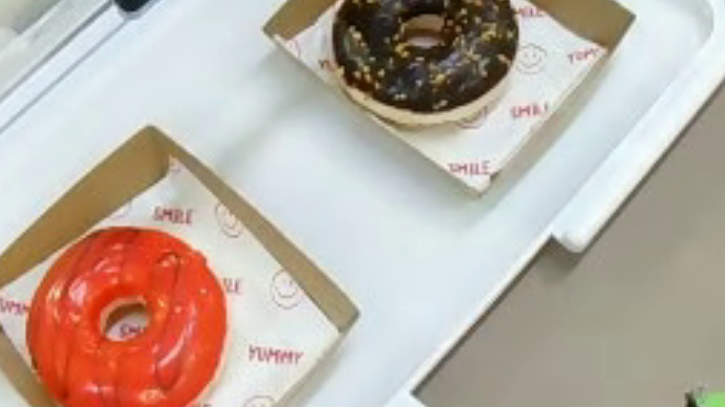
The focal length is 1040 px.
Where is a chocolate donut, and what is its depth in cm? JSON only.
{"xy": [422, 35], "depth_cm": 51.2}
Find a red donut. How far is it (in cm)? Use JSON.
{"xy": [124, 270], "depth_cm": 44.8}
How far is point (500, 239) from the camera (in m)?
0.480
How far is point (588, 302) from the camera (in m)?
0.474
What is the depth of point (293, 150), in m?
0.506
